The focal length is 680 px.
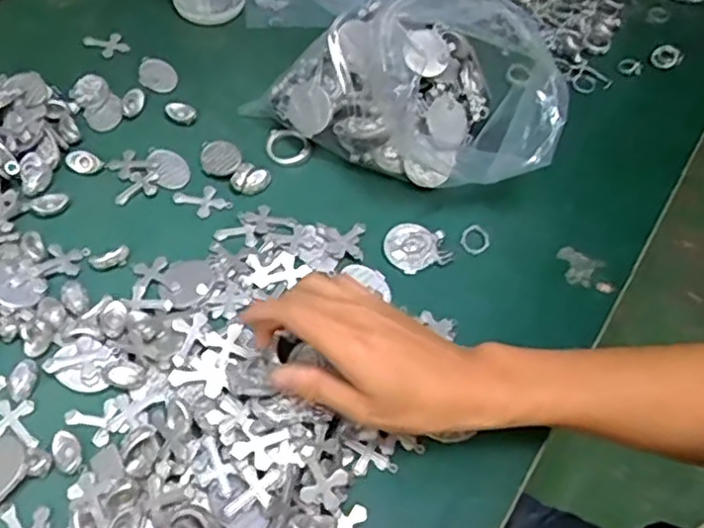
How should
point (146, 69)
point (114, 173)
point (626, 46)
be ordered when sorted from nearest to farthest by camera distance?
point (114, 173)
point (146, 69)
point (626, 46)

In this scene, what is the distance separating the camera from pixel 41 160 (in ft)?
1.658

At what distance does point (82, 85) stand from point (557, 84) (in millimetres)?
385

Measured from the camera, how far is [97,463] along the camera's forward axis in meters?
0.398

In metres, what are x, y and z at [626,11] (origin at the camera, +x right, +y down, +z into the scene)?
(0.277, -0.256, 0.687)

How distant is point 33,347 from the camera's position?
431mm

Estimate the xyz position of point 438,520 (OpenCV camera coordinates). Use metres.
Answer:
(0.050, 0.151, 0.405)

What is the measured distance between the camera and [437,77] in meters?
0.531

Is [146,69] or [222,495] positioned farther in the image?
[146,69]

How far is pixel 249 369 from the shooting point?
0.424 metres

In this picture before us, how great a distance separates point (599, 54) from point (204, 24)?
375 millimetres

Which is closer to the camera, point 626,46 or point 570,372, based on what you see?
point 570,372

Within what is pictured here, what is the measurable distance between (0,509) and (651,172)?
0.543 m

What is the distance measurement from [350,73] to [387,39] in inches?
2.14

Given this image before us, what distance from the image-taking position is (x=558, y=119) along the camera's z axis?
49.5cm

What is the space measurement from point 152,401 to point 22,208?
0.603ft

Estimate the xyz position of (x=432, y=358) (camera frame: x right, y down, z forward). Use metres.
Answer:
(0.043, 0.051, 0.370)

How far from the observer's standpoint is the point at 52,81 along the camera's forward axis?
1.898 feet

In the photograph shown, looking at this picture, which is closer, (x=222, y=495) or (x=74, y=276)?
(x=222, y=495)

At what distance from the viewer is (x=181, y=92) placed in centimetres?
57.3

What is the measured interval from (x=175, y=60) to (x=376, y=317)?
1.136 ft

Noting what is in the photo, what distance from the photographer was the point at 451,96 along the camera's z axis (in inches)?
21.18

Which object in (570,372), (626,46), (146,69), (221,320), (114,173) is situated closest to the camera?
(570,372)
